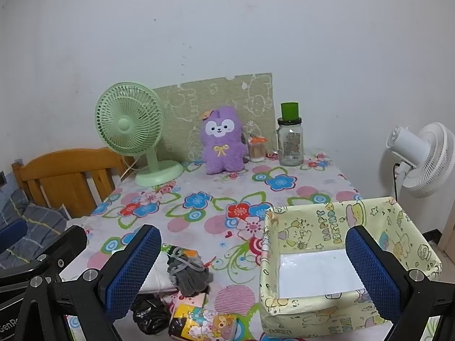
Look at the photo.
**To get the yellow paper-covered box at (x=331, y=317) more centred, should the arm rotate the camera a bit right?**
Yes

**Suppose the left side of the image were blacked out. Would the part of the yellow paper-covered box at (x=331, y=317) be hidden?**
No

